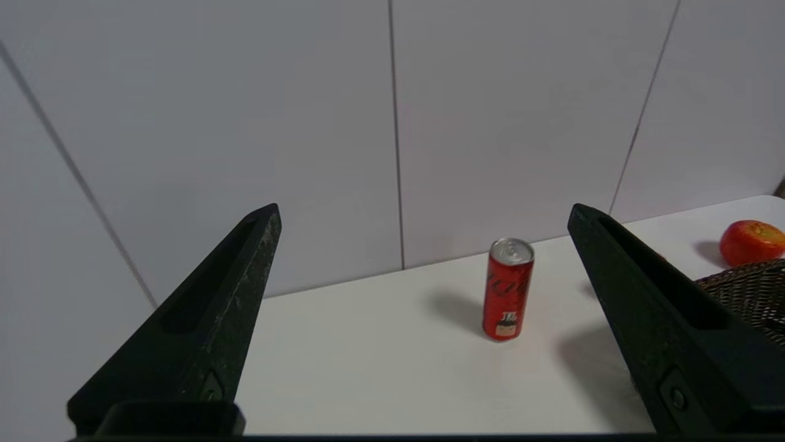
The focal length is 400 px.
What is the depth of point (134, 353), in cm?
6.8
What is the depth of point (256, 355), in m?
0.562
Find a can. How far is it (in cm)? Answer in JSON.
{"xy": [511, 255], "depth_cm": 48.1}
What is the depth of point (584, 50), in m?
0.543
